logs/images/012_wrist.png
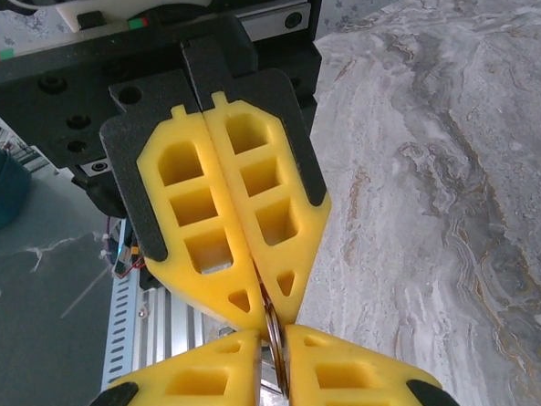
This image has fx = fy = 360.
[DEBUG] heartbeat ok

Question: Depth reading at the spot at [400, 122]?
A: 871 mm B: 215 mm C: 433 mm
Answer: C

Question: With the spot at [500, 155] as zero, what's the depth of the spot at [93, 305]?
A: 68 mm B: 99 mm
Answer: B

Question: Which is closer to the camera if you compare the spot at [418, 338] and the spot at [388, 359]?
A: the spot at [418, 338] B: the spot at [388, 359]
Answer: B

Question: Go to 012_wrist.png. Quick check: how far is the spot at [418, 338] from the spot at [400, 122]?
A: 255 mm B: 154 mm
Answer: A

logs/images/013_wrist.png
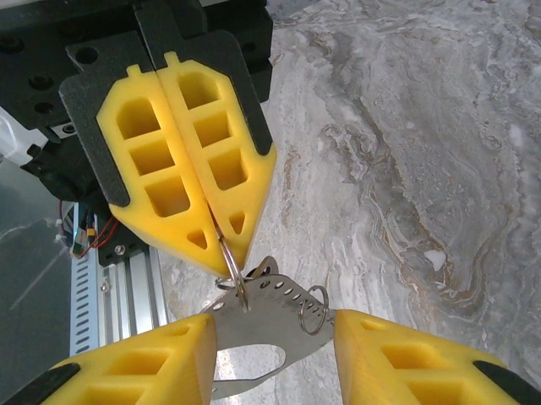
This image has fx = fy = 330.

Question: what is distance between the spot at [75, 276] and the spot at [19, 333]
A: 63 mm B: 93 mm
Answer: B

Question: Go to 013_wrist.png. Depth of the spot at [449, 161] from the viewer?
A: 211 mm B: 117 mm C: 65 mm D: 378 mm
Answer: D

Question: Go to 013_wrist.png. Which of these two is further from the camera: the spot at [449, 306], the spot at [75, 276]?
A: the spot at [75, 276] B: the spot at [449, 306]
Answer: A

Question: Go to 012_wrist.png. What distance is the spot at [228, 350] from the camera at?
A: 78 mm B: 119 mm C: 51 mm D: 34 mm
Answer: A

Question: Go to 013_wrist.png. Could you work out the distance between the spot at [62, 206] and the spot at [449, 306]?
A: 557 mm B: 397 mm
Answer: A

